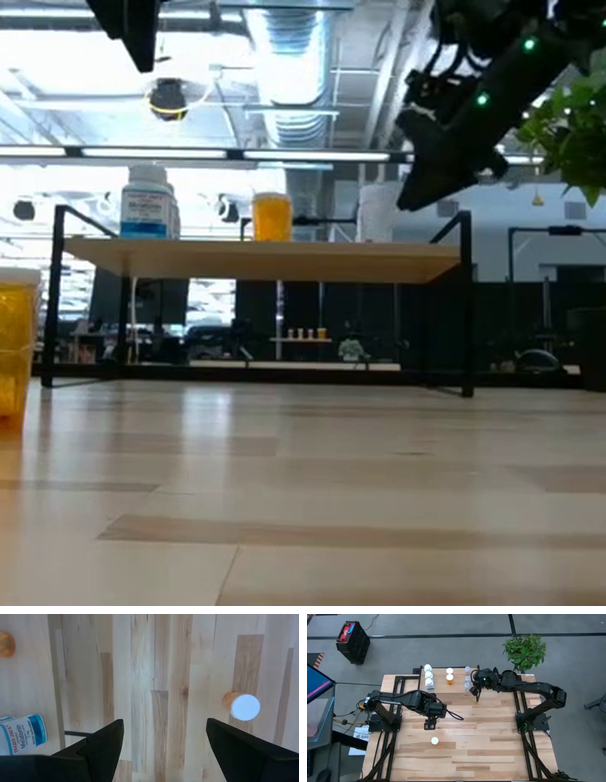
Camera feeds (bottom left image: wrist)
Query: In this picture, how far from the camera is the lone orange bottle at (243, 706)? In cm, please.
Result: The lone orange bottle at (243, 706) sits about 24.4 cm away.
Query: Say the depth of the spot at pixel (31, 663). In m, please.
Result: Its depth is about 0.223 m.
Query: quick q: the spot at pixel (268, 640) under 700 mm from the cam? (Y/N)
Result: Y
